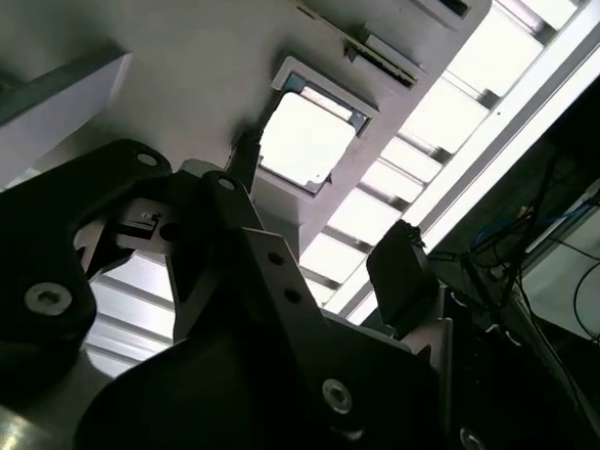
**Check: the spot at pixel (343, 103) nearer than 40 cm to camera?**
yes

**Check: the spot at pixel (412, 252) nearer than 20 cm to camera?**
yes

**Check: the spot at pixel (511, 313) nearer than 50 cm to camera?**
no

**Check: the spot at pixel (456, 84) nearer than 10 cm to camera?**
no

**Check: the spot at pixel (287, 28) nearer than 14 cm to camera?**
no

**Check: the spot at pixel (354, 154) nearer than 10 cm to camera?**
no

